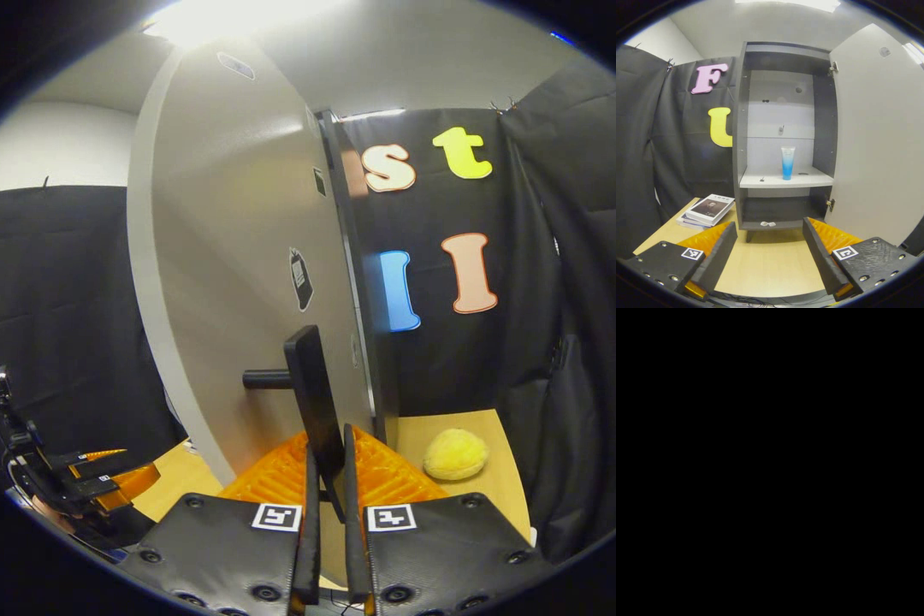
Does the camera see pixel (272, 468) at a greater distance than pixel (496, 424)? no
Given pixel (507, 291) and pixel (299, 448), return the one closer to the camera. pixel (299, 448)
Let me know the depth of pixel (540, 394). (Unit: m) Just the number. 0.611
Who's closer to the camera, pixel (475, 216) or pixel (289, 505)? pixel (289, 505)
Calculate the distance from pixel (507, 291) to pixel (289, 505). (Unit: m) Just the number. 0.917
